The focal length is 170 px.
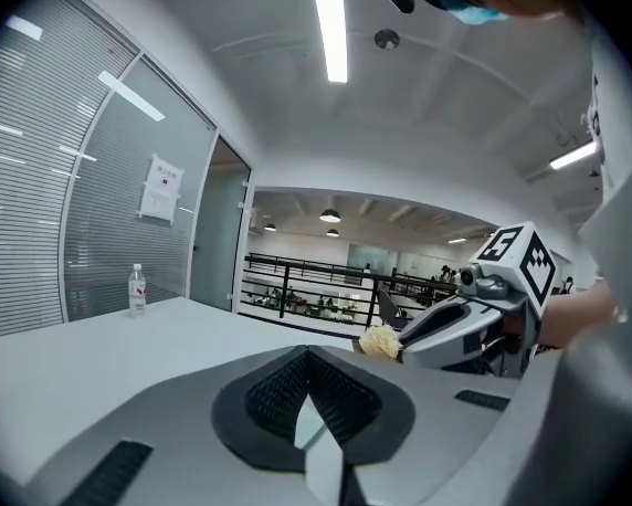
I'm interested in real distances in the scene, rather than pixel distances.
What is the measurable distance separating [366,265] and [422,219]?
6.210 ft

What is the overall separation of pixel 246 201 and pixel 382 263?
3305 mm

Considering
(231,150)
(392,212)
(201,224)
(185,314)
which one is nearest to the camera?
(185,314)

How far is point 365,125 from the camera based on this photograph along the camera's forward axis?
2.01 m

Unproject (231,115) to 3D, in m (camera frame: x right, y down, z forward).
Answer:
(-0.942, -1.607, 1.490)

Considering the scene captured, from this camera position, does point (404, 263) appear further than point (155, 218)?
Yes

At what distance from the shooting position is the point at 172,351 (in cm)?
33.6

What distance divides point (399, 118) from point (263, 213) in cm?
344.3

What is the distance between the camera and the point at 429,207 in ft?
6.28

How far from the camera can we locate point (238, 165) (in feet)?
6.86

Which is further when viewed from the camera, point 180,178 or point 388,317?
point 388,317

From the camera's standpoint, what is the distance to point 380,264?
396.9 centimetres

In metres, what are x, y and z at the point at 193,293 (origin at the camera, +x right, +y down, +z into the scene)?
(-1.757, 0.565, 2.015)

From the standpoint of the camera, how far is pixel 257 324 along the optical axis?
25.93 inches

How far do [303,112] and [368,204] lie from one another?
231.2 cm

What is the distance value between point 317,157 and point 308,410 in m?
2.48

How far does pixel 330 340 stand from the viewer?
0.60 metres

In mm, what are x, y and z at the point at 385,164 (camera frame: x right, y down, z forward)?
(896, -1158, 1965)

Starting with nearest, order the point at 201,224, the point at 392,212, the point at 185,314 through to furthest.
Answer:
the point at 185,314 → the point at 201,224 → the point at 392,212

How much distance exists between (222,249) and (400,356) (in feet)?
7.95

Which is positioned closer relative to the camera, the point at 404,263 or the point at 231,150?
the point at 231,150

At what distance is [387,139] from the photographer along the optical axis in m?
1.96

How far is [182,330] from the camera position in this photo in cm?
46.0
